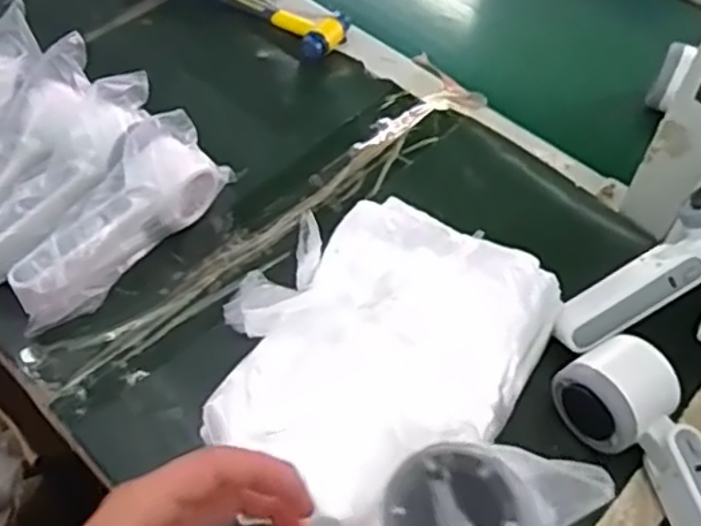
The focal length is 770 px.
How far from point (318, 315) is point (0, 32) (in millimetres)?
362

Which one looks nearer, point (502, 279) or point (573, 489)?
point (573, 489)

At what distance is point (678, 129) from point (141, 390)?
1.310ft

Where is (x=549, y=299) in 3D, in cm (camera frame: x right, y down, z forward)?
(13.2, 2.4, 52.2)

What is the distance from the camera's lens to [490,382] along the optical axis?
1.589 ft

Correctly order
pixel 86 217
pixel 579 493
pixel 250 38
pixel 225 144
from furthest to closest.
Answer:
pixel 250 38, pixel 225 144, pixel 86 217, pixel 579 493

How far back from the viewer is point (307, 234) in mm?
506

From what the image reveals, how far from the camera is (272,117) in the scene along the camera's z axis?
0.682 m

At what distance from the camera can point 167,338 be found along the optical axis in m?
0.529

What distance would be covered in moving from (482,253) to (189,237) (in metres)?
0.225

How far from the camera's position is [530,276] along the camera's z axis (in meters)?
0.520

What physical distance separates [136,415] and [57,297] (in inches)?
3.88

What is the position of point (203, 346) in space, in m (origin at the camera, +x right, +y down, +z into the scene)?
(-0.100, 0.057, 0.525)

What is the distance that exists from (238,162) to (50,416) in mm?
263

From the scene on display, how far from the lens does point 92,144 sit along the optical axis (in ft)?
1.801

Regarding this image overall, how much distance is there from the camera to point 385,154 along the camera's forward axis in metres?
0.638

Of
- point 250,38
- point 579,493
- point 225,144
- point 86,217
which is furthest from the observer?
point 250,38

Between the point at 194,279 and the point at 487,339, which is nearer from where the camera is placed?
the point at 487,339

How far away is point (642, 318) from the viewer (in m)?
0.508

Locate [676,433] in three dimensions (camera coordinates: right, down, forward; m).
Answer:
(0.190, 0.100, 0.462)

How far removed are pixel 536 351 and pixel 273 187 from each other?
249 mm

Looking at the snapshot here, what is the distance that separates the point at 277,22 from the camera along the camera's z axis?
0.738 meters

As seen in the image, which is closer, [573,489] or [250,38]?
[573,489]
